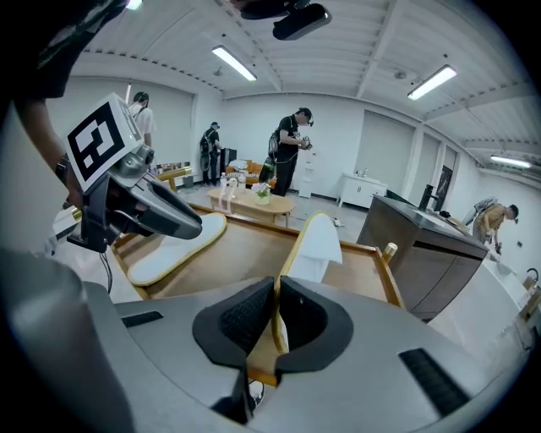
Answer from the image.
Give me the depth of pixel column 370, row 192. A rough figure will do. Reply in plain English.
Answer: Pixel column 370, row 192 is at a depth of 249 cm.
From the camera, how far is pixel column 242, row 153? A rough figure will do. Reply in plain English.
Answer: From where the picture was taken, pixel column 242, row 153 is about 354 cm away.
How far is it from pixel column 242, row 153 over to pixel column 191, row 157? A rough figure will do. Reply in plain English.
Answer: A straight line from pixel column 242, row 153 to pixel column 191, row 157 would be 148 cm long.
What's the distance to pixel column 298, row 103 from the camera position? A rough figure will do. Reply in plain English.
Answer: The camera sees pixel column 298, row 103 at a depth of 258 cm.
At what distance from the camera does pixel column 191, row 197 appear? A rough figure will do. Reply in plain English.
Answer: Relative to the camera, pixel column 191, row 197 sits at a depth of 240 cm.
